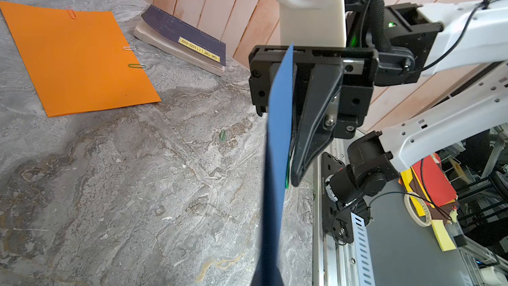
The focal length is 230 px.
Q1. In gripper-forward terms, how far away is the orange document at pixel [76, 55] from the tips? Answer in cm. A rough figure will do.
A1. Close to 32 centimetres.

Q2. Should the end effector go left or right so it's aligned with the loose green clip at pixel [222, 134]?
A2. Left, that's it.

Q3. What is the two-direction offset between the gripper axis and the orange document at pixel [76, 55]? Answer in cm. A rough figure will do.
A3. To line the gripper up with the orange document at pixel [76, 55] in its own frame, it should move 30 centimetres left and 5 centimetres up.

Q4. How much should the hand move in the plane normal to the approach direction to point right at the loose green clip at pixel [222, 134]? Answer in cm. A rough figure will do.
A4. In the gripper's frame, pointing the fingers straight at the loose green clip at pixel [222, 134] calls for a shift of 8 centimetres left and 8 centimetres down.

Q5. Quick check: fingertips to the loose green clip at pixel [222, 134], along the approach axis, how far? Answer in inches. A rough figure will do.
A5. About 13 inches, forward only.

